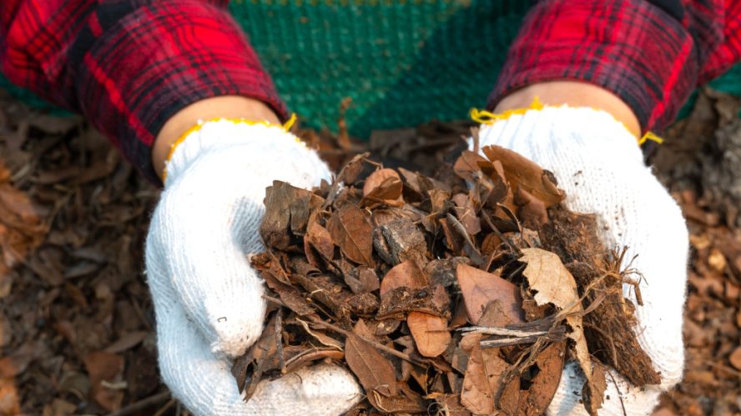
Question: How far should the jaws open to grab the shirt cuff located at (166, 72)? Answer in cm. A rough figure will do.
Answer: 10 centimeters

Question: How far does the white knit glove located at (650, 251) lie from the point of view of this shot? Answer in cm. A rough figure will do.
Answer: 62 centimeters

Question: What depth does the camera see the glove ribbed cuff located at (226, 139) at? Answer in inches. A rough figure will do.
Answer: 27 inches

